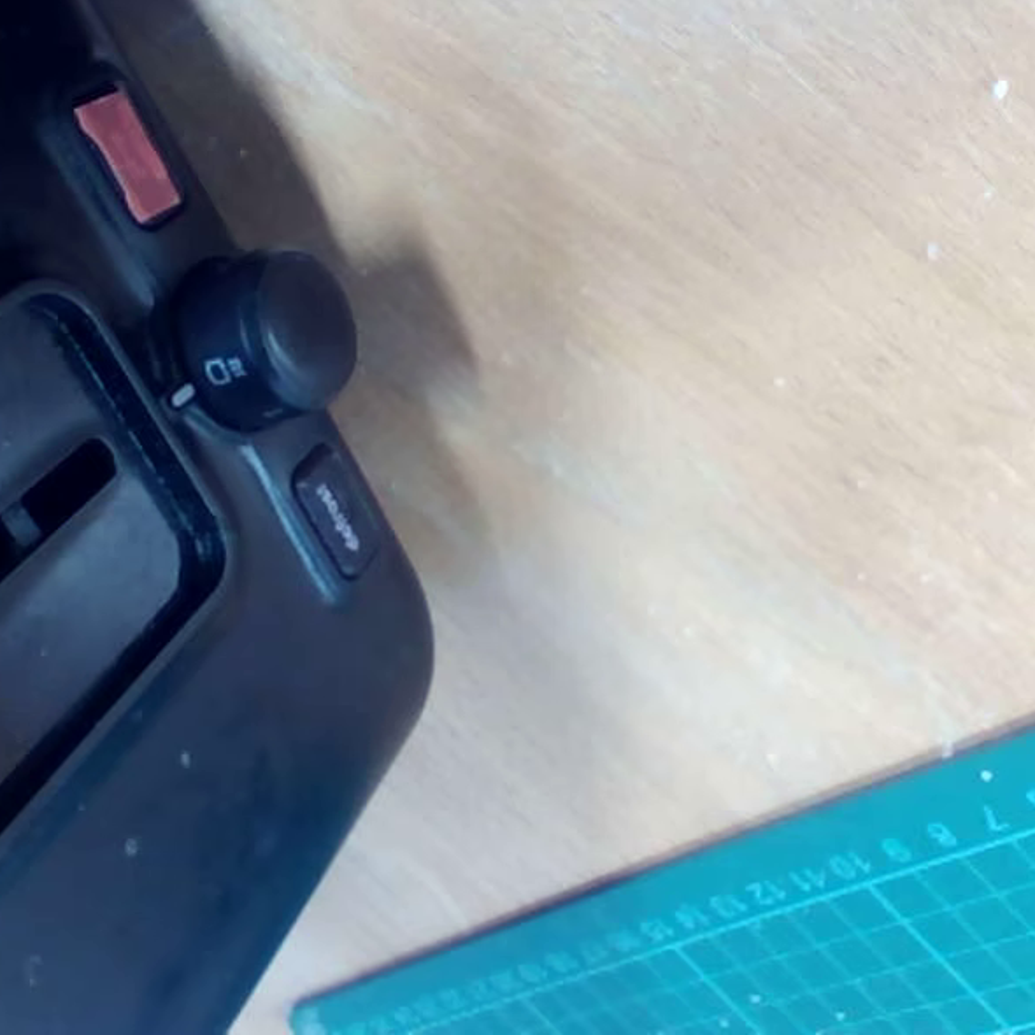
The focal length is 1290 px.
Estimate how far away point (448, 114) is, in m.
0.29
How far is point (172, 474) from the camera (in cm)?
25.8
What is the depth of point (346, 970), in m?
0.49
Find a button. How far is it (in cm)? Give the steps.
Pixel: (342, 520)
Opposite edges: (309, 458), (366, 563)
Apparent size = sqrt((366 - 309)**2 + (563 - 458)**2) = 119 px
Actual size ~ 2.8 cm
Distance from the camera = focal length * actual size / apparent size = 1290 * 2.8 / 119 = 30.4 cm
